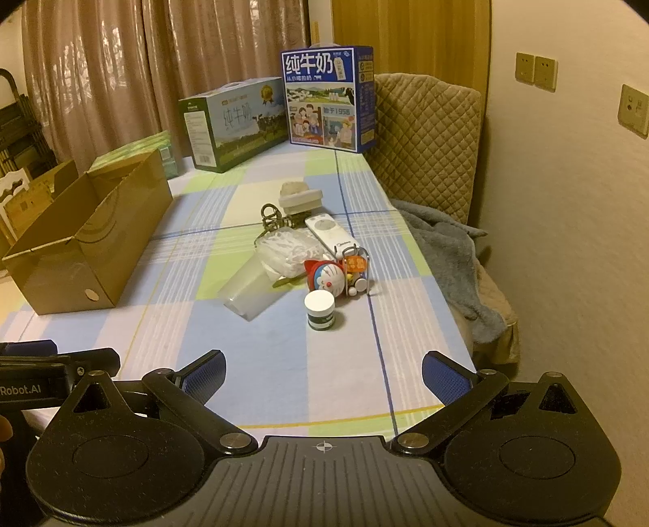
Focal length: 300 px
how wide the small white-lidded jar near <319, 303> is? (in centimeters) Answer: Approximately 2.8 centimeters.
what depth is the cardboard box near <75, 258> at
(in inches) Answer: Approximately 11.9 inches.
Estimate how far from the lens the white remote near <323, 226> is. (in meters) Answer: Approximately 0.456 meters.
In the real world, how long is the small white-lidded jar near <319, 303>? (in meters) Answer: Approximately 0.043 meters.
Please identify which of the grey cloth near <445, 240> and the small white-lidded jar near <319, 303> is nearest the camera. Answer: The small white-lidded jar.
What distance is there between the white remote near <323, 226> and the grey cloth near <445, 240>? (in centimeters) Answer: Approximately 47.6 centimeters.
